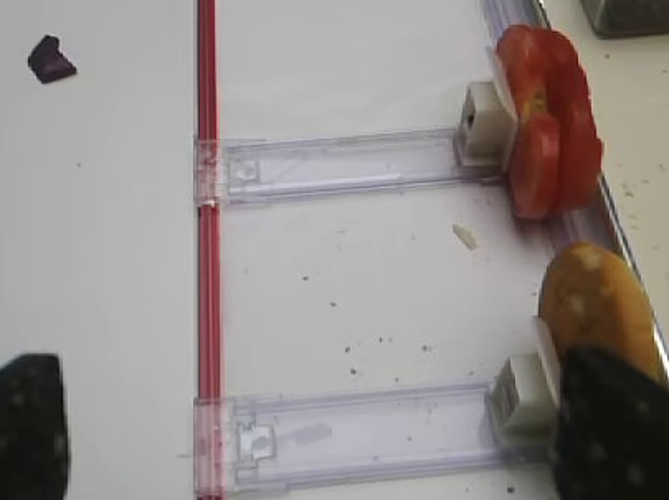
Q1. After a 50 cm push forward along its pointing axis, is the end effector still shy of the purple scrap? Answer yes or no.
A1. No

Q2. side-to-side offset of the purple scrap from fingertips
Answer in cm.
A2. It's 14.1 cm left.

